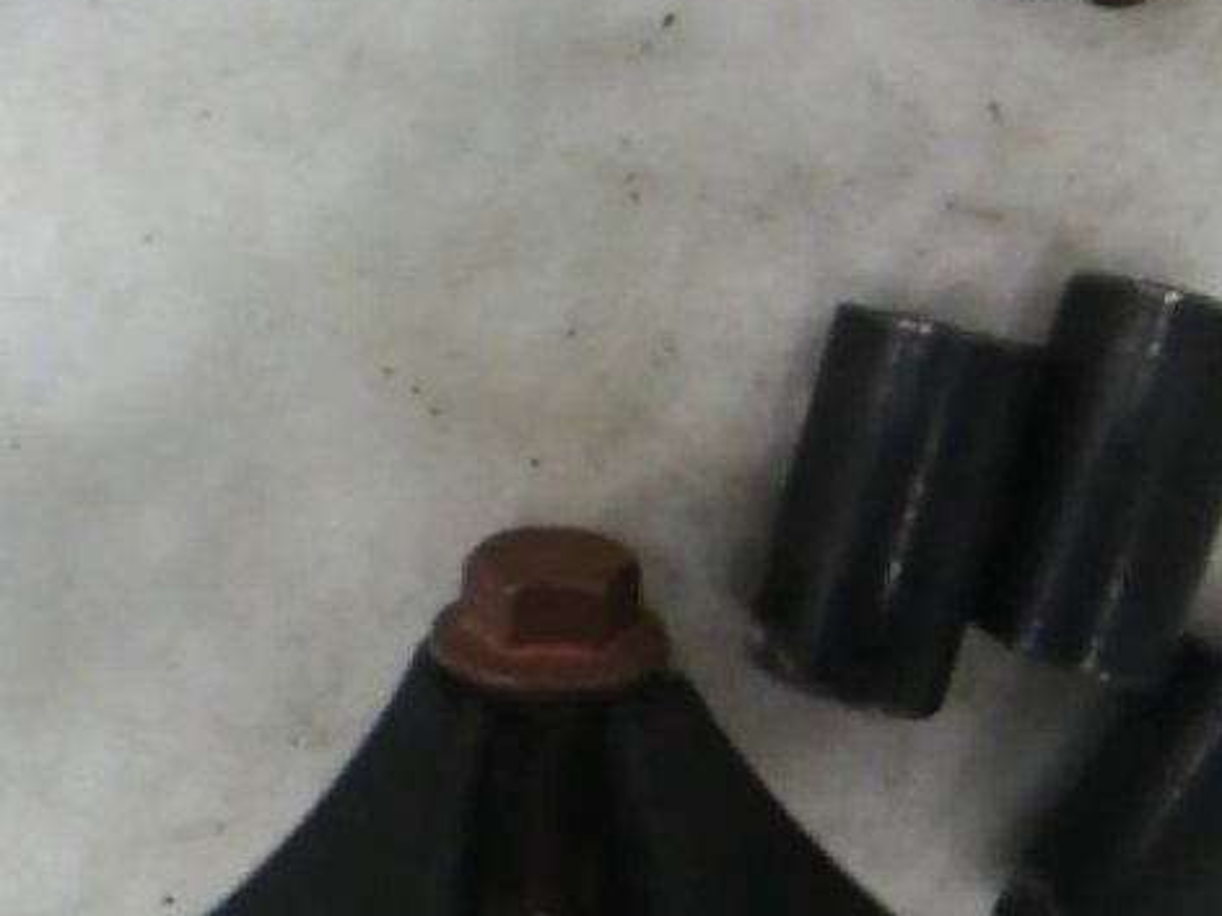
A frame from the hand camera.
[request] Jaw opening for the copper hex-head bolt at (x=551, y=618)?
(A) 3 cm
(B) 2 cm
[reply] B
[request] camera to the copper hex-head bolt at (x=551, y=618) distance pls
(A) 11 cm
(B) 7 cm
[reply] A
